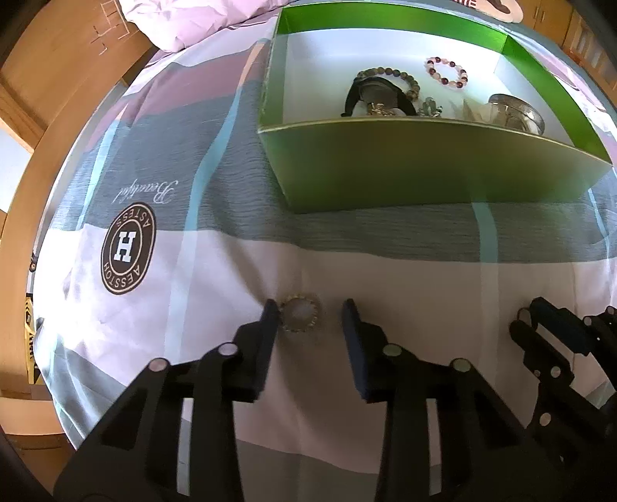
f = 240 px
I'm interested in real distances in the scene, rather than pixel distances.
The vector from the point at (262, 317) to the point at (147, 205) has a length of 15.3 centimetres.
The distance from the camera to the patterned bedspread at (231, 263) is 14.1 centimetres.
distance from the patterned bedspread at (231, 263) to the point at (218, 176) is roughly 7.0 centimetres
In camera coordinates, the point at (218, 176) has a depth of 16.4 centimetres.
